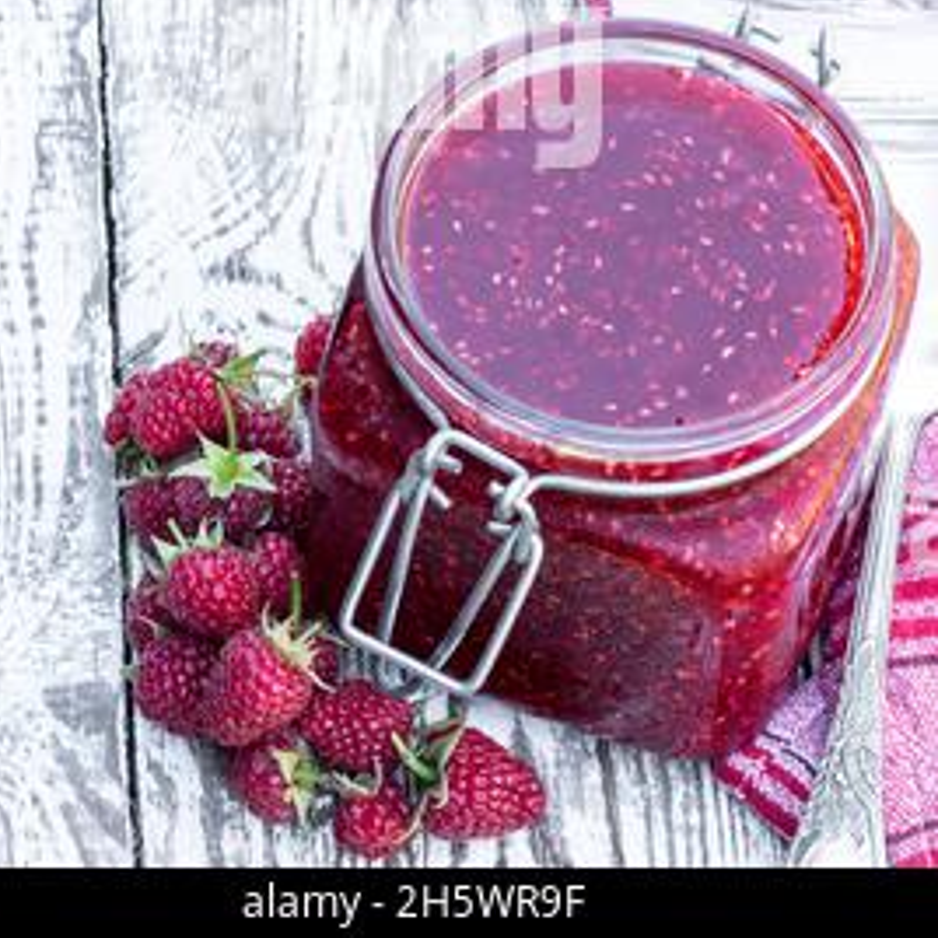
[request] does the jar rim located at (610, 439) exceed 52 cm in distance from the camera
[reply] Yes.
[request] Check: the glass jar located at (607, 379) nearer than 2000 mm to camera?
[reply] Yes.
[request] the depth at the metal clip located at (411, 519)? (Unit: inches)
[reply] About 37.8 in.
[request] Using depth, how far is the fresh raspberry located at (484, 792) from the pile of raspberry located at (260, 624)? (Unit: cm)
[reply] About 5.5 cm.
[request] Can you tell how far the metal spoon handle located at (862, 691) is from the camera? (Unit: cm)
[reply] About 101.5 cm.
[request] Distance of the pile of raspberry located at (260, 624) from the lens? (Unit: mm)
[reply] About 999 mm.
